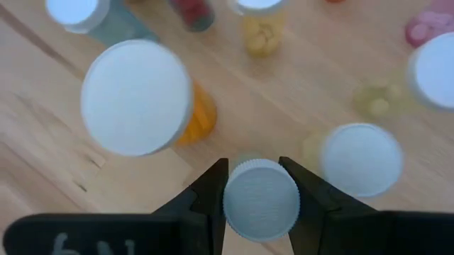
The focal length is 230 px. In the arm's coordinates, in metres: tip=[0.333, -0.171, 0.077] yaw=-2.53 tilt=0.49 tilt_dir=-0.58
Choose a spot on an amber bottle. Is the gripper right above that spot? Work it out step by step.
Amber bottle: at (145, 99)
Spot straight below the gripper: (252, 167)
Gap right in the image ≈ -0.036 m
Gap up in the image ≈ 0.027 m
Image right, in the arm's axes = (cos(yaw), sin(yaw)) = (cos(-2.53), sin(-2.53)) = (-0.819, -0.574)
Image up, in the arm's axes = (-sin(yaw), cos(yaw)) = (0.574, -0.819)
Move = gap right × image right + gap up × image up = -0.036 × (-0.819, -0.574) + 0.027 × (0.574, -0.819) = (0.045, -0.001) m
Goal = tip + move = (0.333, -0.171) + (0.045, -0.001) = (0.378, -0.172) m
Distance to move = √(0.045² + (-0.001)²) = 0.045 m
Lined up (within 0.02 m)? 0.045 ≥ 0.02, so no
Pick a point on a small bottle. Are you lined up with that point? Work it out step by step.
Small bottle: at (260, 198)
Spot straight below the gripper: (252, 167)
Gap right in the image ≈ 0.006 m
Gap up in the image ≈ -0.008 m
Image right, in the arm's axes = (cos(yaw), sin(yaw)) = (cos(-2.53), sin(-2.53)) = (-0.819, -0.574)
Image up, in the arm's axes = (-sin(yaw), cos(yaw)) = (0.574, -0.819)
Move = gap right × image right + gap up × image up = 0.006 × (-0.819, -0.574) + (-0.008) × (0.574, -0.819) = (-0.010, 0.003) m
Goal = tip + move = (0.333, -0.171) + (-0.010, 0.003) = (0.323, -0.168) m
Distance to move = √((-0.010)² + 0.003²) = 0.010 m
Lined up (within 0.02 m)? 0.010 < 0.02, so yes
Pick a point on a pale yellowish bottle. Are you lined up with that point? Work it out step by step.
Pale yellowish bottle: at (362, 159)
Spot straight below the gripper: (252, 167)
Gap right in the image ≈ 0.040 m
Gap up in the image ≈ 0.005 m
Image right, in the arm's axes = (cos(yaw), sin(yaw)) = (cos(-2.53), sin(-2.53)) = (-0.819, -0.574)
Image up, in the arm's axes = (-sin(yaw), cos(yaw)) = (0.574, -0.819)
Move = gap right × image right + gap up × image up = 0.040 × (-0.819, -0.574) + 0.005 × (0.574, -0.819) = (-0.030, -0.027) m
Goal = tip + move = (0.333, -0.171) + (-0.030, -0.027) = (0.303, -0.198) m
Distance to move = √((-0.030)² + (-0.027)²) = 0.040 m
Lined up (within 0.02 m)? 0.040 ≥ 0.02, so no
